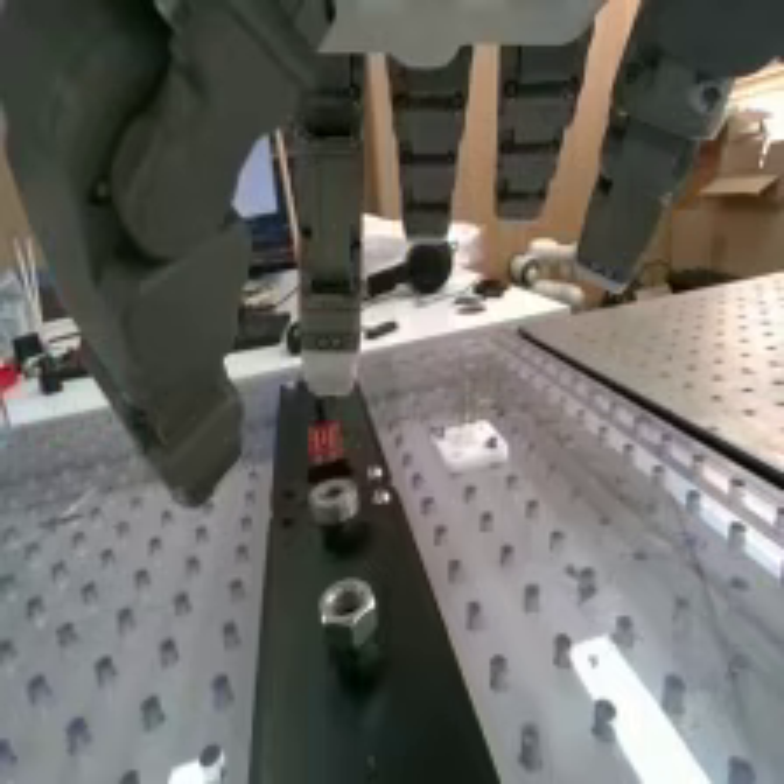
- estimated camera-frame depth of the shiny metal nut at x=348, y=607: 17 cm.
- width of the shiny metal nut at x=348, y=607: 2 cm.
